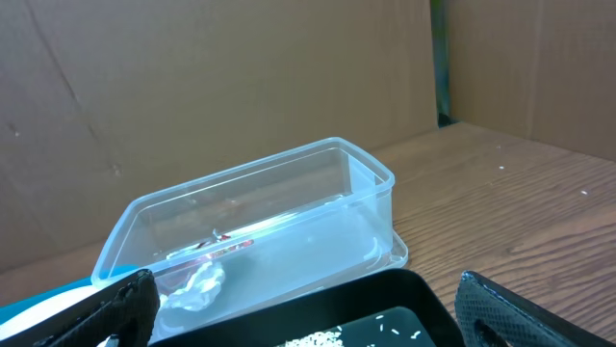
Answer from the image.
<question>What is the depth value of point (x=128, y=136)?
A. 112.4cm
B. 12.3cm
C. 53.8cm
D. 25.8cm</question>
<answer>C.</answer>
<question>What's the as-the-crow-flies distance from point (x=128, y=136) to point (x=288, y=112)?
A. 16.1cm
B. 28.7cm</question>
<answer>B.</answer>
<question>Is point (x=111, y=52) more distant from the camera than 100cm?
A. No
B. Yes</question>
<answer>A.</answer>
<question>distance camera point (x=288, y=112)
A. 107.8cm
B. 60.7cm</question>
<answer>B.</answer>
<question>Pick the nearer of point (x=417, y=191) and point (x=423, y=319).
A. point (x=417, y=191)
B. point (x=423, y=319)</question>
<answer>B.</answer>
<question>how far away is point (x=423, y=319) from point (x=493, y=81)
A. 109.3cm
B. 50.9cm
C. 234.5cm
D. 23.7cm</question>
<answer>B.</answer>
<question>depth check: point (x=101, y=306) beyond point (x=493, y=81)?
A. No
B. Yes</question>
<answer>A.</answer>
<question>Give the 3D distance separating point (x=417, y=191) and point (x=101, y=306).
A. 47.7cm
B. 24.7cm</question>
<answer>A.</answer>
